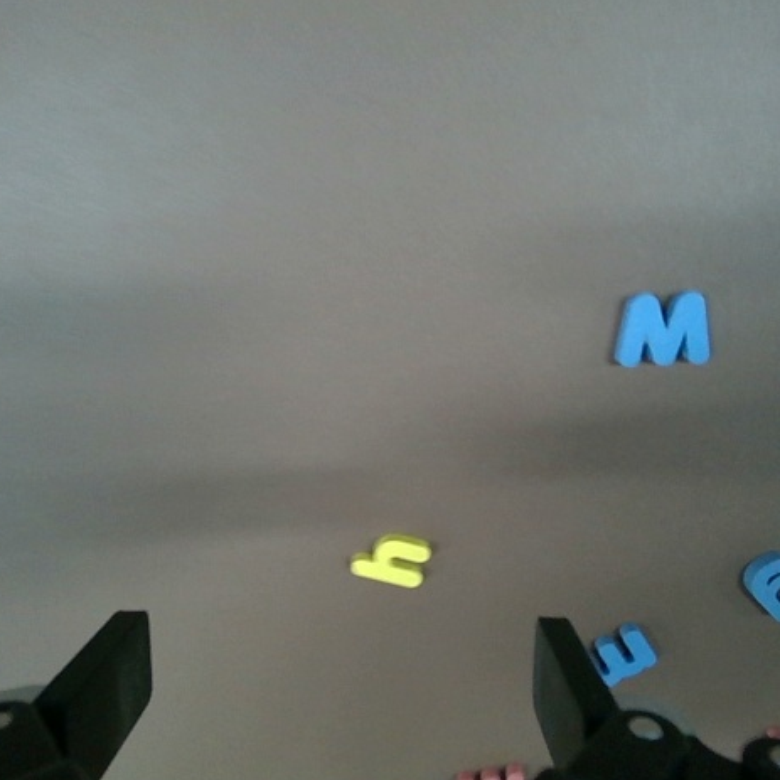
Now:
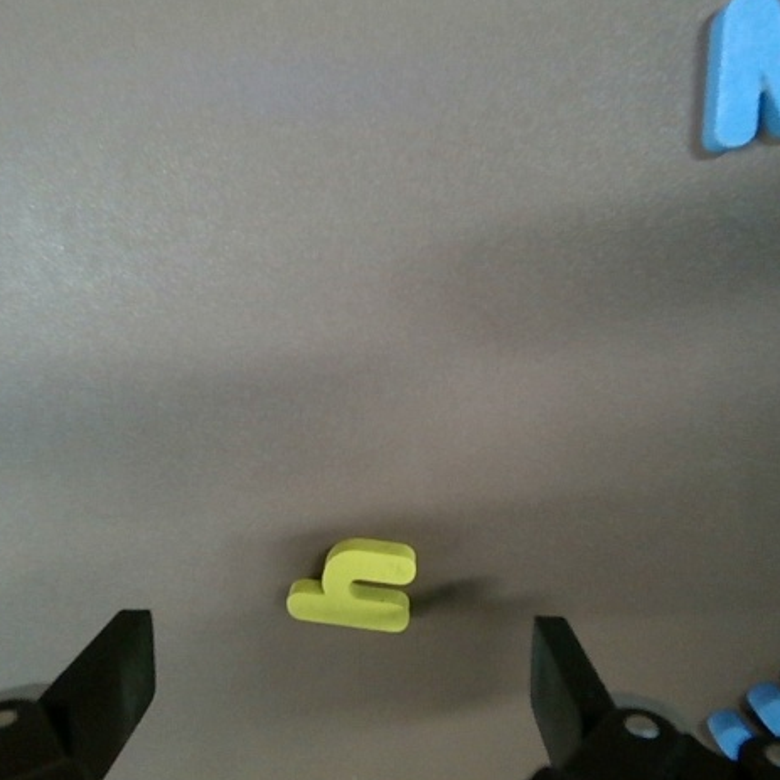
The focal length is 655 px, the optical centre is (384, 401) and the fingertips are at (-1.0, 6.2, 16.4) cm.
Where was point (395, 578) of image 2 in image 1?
[416, 558]
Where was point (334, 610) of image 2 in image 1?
[378, 572]
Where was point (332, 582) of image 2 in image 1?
[379, 556]
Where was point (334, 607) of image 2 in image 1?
[379, 570]
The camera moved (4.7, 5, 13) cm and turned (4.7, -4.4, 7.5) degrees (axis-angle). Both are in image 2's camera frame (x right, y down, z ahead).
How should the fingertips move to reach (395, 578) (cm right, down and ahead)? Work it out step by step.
Same point in image 1: (416, 558)
Lens distortion: small
Without the rotation = (416, 558) rotated by (-4.7, 4.4, -7.5) degrees = (492, 608)
Parallax in x = 492 − 395 = 97 px
Pixels from centre = 492 − 384 = 108 px
Depth = (focal length × move right − pixels from centre × move ahead) ÷ parallax = (655 × 4.7 − 108 × 13) ÷ 97 = (3078.5 − 1404) ÷ 97 = 1674.5 ÷ 97 = 17.3 cm
Right of the camera = (x − centre x) × depth ÷ focal length = (395 − 384) × 17.3 ÷ 655 = 0.3 cm
Down from the camera = (y − centre y) × depth ÷ focal length = (578 − 401) × 17.3 ÷ 655 = 4.7 cm
From the fingertips = (right, down, depth) − fingertips = (0.3, 4.7, 17.3) − (-1.0, 6.2, 16.4) = (1.3, -1.5, 0.9) cm
Between the fingers? maybe
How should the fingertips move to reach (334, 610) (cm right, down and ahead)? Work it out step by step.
Same point in image 1: (378, 572)
Lens distortion: small
Without the rotation = (378, 572) rotated by (-4.7, 4.4, -7.5) degrees = (455, 627)
Parallax in x = 455 − 334 = 121 px
Pixels from centre = 455 − 384 = 71 px
Depth = (focal length × move right − pixels from centre × move ahead) ÷ parallax = (655 × 4.7 − 71 × 13) ÷ 121 = (3078.5 − 923) ÷ 121 = 2155.5 ÷ 121 = 17.8 cm
Right of the camera = (x − centre x) × depth ÷ focal length = (334 − 384) × 17.8 ÷ 655 = -1.4 cm
Down from the camera = (y − centre y) × depth ÷ focal length = (610 − 401) × 17.8 ÷ 655 = 5.7 cm
From the fingertips = (right, down, depth) − fingertips = (-1.4, 5.7, 17.8) − (-1.0, 6.2, 16.4) = (-0.4, -0.5, 1.4) cm
Between the fingers? no
